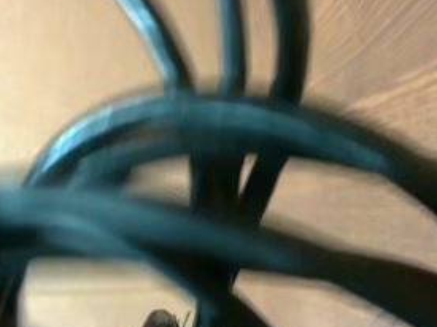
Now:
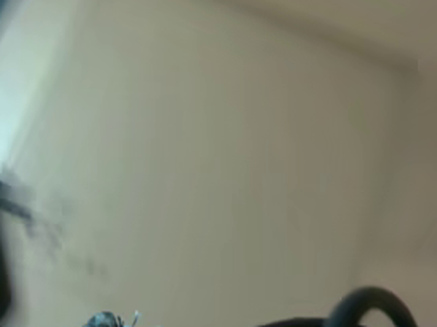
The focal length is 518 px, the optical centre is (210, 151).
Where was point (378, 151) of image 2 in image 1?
[207, 35]
